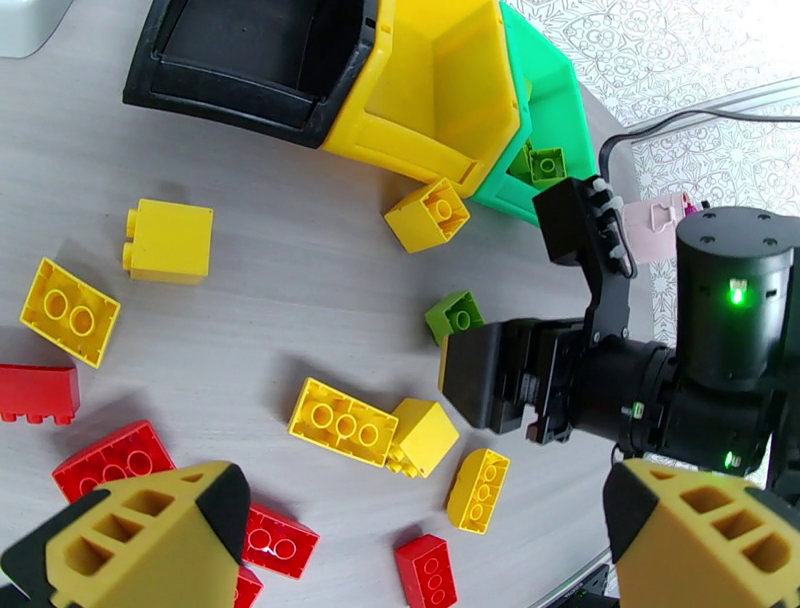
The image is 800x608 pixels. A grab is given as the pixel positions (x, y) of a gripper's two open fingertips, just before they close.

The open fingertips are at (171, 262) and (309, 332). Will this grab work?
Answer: No

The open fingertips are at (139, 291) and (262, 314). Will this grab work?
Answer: No

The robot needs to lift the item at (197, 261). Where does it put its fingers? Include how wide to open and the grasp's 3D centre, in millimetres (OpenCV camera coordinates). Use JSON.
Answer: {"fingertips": [[157, 304], [169, 200]], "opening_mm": 54, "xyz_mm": [-125, -23, 180]}

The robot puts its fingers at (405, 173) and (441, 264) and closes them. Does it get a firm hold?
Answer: No

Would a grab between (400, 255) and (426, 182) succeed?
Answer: No

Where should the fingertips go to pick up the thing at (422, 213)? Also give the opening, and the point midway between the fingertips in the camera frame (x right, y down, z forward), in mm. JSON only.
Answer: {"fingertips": [[377, 178], [452, 253]], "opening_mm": 78, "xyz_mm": [3, -55, 283]}

